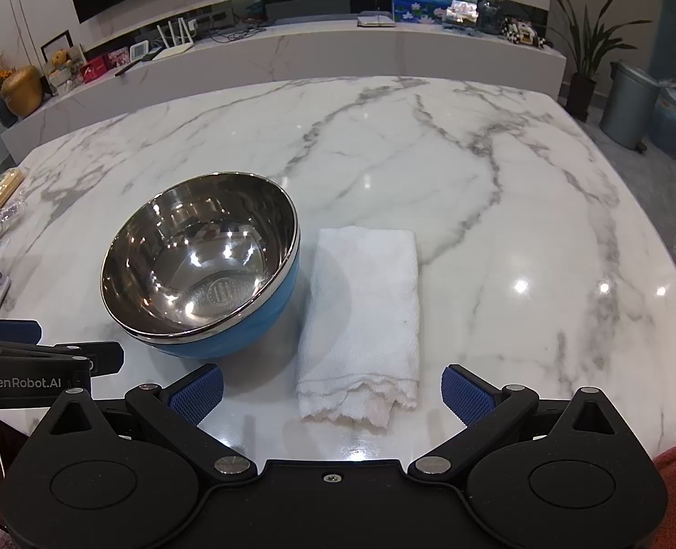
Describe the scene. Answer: A shiny metal bowl with a blue outside sits tilted beside a folded white cloth on a pale, veined table. Black gripper jaws with blue pads reach in from the bottom edge. Behind the table is a long low cabinet with assorted items on it, with a potted plant and a bin off to the right.
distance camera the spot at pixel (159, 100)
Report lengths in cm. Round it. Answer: 138 cm
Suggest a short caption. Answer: Gripper facing a bowl and folded cloth
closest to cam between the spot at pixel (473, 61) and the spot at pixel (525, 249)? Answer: the spot at pixel (525, 249)
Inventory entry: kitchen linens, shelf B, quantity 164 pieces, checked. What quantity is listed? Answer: The entry lists 164 pieces.
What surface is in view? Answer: It is a glossy white marble-look tabletop with grey veins.
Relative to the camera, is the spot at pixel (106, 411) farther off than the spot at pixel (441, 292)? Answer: no
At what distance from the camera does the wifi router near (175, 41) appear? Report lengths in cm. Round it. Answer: 131 cm
